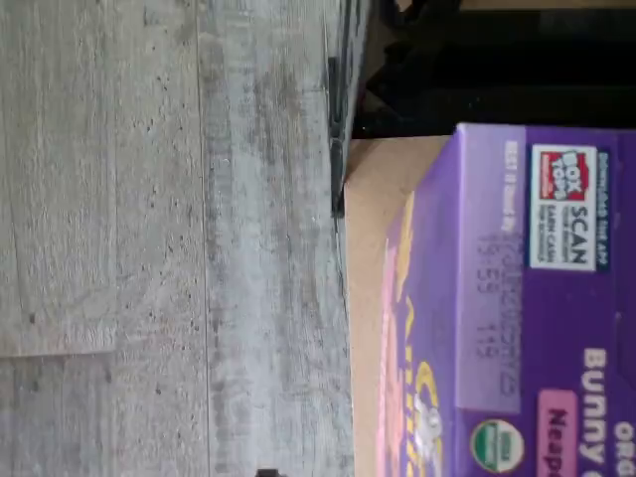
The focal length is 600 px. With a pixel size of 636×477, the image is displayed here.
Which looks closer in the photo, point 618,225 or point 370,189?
point 618,225

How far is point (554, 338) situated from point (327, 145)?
304 millimetres

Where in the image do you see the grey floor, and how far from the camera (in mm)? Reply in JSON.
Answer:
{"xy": [169, 239], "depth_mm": 394}

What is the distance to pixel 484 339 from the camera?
0.389ft

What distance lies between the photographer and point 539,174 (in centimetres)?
12.1

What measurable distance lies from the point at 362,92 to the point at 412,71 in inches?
3.16

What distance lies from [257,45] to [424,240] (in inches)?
11.54

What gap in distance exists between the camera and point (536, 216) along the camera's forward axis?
0.120 metres

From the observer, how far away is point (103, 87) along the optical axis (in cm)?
40.3

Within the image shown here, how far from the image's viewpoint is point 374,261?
0.321 metres

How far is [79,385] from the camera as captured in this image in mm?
382

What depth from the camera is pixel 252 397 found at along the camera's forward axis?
38.4 centimetres

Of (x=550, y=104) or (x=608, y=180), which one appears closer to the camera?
(x=608, y=180)

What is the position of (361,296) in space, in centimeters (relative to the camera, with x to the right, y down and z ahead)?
(1.9, 2.5, 32.1)

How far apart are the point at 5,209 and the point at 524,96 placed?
0.325 meters

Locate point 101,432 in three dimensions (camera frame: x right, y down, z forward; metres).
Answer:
(-0.141, 0.115, 0.379)

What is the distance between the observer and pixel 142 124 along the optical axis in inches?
15.80
